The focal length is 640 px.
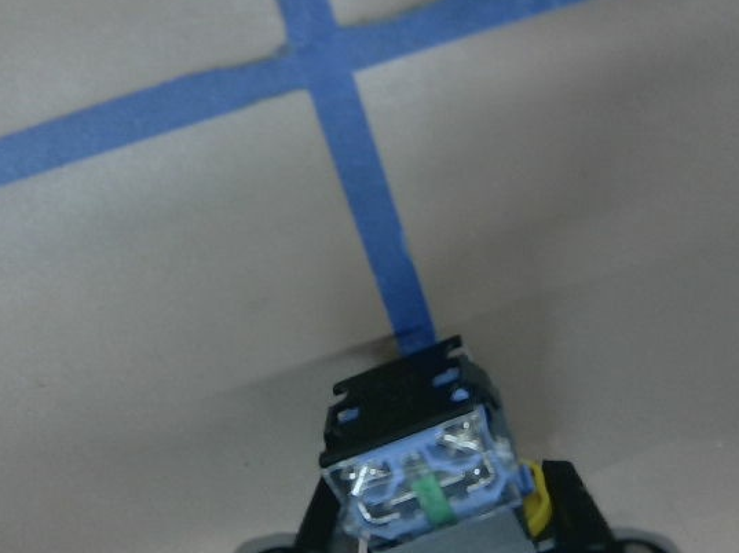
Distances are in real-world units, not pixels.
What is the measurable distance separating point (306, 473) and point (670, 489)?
100mm

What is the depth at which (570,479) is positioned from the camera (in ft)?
0.46

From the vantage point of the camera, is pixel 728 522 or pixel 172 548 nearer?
pixel 728 522

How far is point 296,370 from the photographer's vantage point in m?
0.17

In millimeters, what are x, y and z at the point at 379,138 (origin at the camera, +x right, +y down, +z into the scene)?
(2, -30, 138)

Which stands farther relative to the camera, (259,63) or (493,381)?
(493,381)

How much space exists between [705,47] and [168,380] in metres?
0.15

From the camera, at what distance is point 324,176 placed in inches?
5.62

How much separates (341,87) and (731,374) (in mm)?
117

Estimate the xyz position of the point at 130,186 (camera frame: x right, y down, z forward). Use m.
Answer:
(-0.055, -0.021, 0.148)

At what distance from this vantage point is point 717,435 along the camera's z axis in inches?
6.44

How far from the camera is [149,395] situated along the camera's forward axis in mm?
173

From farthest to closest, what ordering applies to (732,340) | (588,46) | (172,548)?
(172,548) > (732,340) > (588,46)

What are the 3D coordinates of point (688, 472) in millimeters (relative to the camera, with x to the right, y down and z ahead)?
(86, 53, 169)

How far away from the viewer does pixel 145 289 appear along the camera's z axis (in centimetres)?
15.9

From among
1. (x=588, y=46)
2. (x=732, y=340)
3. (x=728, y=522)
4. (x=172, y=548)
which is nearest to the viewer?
(x=588, y=46)

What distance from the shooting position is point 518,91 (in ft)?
0.43

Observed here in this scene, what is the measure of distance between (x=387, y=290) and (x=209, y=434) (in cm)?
6.6

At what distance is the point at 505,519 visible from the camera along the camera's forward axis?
118 millimetres

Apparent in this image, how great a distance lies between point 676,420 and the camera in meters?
0.16

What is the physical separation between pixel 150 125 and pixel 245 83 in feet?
0.08

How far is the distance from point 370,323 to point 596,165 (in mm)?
64
